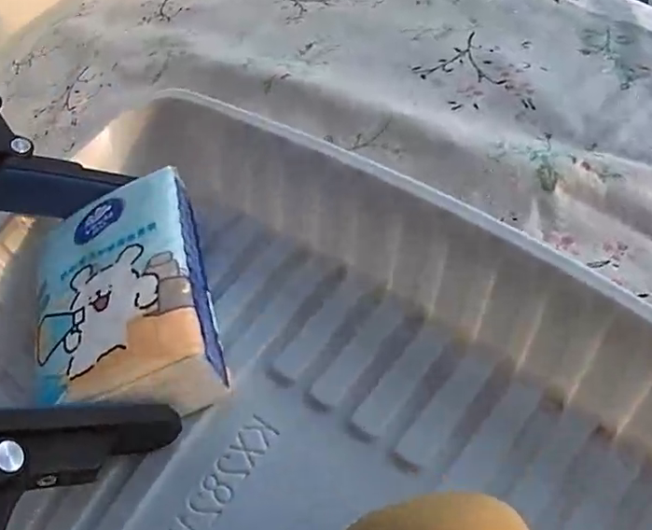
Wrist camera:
Operator: So how far away from us is pixel (x=432, y=395) in this picture? Answer in cm. Leave out the unit.
Robot: 14.2
Operator: camera distance: pixel (x=514, y=317) less than pixel (x=367, y=313)?
Robot: Yes
Operator: What is the distance between the camera and pixel (x=114, y=287)? Answer in cm. Leave out the unit.
Robot: 15.1
Operator: Could you tell me how far apart pixel (x=183, y=260) and pixel (x=367, y=313) really are? Answer in cm. Leave out the unit.
Robot: 5.3
Operator: the depth at pixel (x=231, y=397)? Answer in cm. Leave out the unit.
Robot: 15.5
Operator: Tell me the distance from the viewpoint to pixel (x=183, y=260). Answer in cm. Leave out the unit.
Robot: 15.2
Operator: Estimate how far from the lens pixel (x=369, y=412) is. Answer in cm. Leave out the unit.
Robot: 14.3
